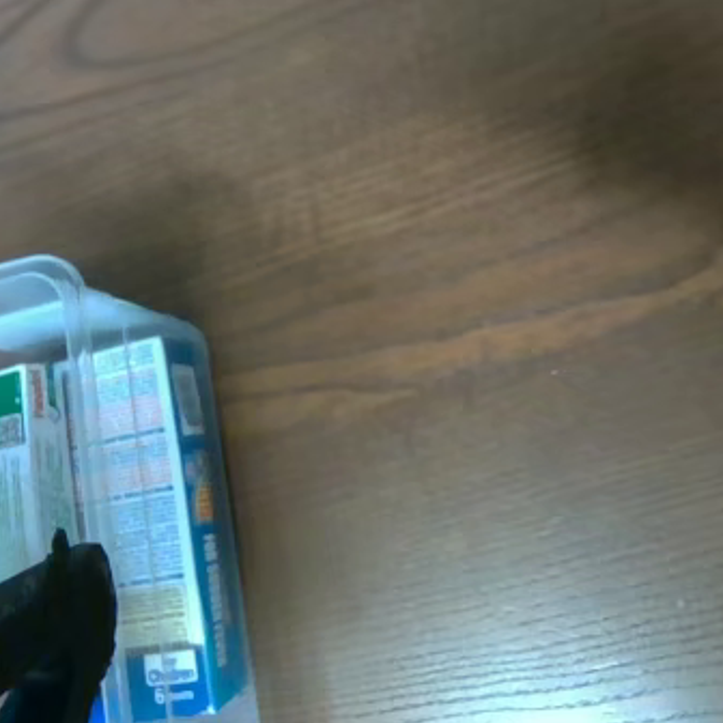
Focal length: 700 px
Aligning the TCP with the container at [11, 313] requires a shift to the left.
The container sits 0.298 metres from the camera.
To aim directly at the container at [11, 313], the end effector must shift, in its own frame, down.
